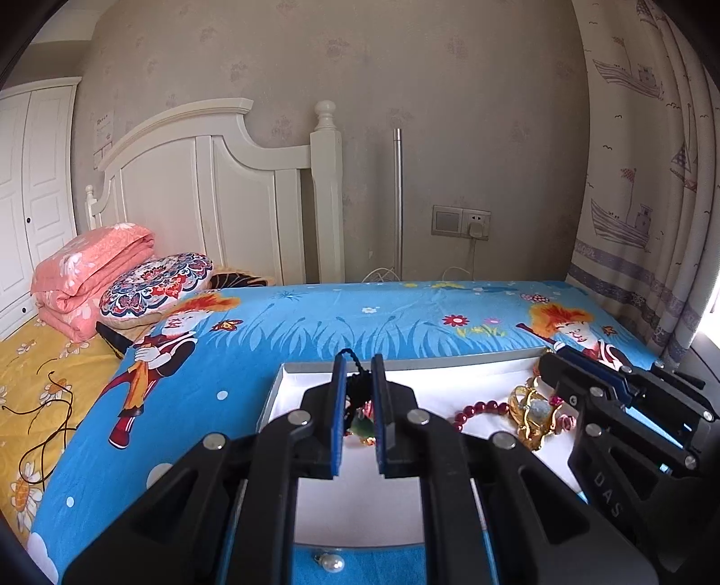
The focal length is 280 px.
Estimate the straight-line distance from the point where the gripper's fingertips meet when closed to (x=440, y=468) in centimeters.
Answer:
8.1

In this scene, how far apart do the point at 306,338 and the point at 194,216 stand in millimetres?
809

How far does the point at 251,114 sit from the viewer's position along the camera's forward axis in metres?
0.716

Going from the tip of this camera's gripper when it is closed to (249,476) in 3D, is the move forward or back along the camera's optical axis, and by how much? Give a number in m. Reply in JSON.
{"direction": "back", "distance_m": 0.083}

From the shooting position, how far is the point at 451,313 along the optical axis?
40.1 centimetres

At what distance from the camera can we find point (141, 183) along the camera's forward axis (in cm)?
83.7

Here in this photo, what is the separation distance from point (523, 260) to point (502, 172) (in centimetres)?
27.9

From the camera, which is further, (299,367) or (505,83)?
(505,83)

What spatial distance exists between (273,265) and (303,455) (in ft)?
2.835

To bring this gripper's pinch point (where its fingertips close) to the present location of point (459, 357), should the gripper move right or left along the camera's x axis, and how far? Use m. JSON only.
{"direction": "right", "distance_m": 0.101}

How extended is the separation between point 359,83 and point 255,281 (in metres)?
0.674

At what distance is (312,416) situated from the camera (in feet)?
0.245

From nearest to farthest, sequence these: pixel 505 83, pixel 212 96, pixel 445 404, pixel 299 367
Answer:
pixel 445 404
pixel 299 367
pixel 505 83
pixel 212 96

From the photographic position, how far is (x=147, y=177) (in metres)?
0.821

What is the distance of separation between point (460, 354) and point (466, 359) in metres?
0.052

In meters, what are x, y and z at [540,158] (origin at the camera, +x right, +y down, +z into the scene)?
(0.538, -0.411, 0.619)

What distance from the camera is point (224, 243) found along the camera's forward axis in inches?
34.47

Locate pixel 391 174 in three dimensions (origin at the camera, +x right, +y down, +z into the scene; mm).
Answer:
(92, -348, 738)

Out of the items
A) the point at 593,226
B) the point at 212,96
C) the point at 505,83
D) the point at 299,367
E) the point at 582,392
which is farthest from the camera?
the point at 212,96

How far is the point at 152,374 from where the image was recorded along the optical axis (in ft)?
0.878

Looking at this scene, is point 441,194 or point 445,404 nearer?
point 445,404

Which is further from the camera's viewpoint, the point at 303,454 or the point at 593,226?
the point at 593,226

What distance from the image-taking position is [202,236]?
34.78 inches

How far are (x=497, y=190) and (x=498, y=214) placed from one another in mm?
73

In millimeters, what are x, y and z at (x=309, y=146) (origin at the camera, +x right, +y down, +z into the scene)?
(-139, -419, 689)

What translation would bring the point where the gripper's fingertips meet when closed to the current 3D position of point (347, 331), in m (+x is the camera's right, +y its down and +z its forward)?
(-0.015, 0.012, 0.236)

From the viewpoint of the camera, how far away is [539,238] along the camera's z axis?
28.27 inches
